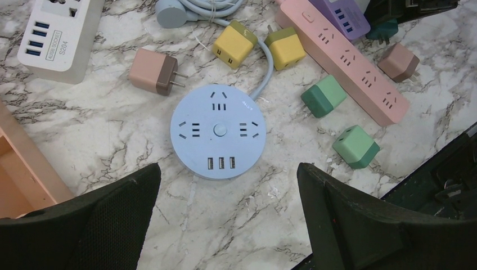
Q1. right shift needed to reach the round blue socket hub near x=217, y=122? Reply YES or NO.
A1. NO

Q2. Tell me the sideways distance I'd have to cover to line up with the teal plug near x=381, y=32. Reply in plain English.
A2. The lateral move that lines the hand up with the teal plug near x=381, y=32 is 22 centimetres to the right.

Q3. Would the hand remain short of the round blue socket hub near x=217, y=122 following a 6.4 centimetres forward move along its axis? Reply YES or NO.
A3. YES

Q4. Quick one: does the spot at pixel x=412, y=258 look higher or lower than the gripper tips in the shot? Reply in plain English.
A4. The spot at pixel x=412, y=258 is lower in the shot.

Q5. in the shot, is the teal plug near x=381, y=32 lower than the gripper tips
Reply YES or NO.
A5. NO.

